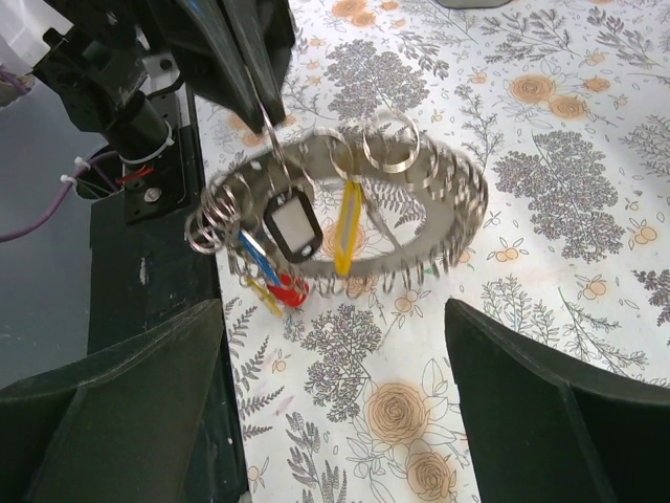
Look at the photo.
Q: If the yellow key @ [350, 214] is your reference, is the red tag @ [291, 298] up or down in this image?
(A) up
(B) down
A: B
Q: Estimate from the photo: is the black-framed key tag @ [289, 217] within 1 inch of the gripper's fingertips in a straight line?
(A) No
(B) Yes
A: A
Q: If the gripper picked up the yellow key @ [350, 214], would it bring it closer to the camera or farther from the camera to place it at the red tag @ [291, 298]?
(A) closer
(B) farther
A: B
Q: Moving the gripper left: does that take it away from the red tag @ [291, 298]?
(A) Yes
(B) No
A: B
